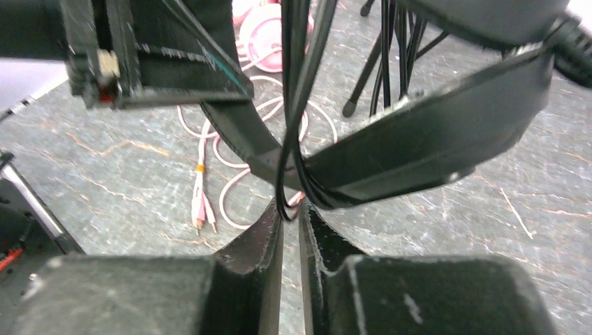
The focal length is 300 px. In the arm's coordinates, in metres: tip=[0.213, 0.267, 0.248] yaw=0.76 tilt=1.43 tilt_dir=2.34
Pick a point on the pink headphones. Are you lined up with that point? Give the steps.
Pink headphones: pixel (266, 35)
Going straight down, the gripper lands at: (306, 287)
Offset right in the picture ≈ -0.051 m
Offset up in the picture ≈ 0.350 m
Picture right, in the arm's axes = (cos(yaw), sin(yaw)) = (cos(0.76), sin(0.76)) = (0.725, 0.689)
Picture up, in the arm's axes = (-sin(yaw), cos(yaw)) = (-0.689, 0.725)
Move = offset right · picture right + offset up · picture up = -0.051 · (0.725, 0.689) + 0.350 · (-0.689, 0.725) = (-0.278, 0.219) m
New position = tip + move = (0.213, 0.267) + (-0.278, 0.219) = (-0.065, 0.486) m
Length of the move = √((-0.278)² + 0.219²) = 0.354 m
Lined up (within 0.02 m)? 0.354 ≥ 0.02, so no
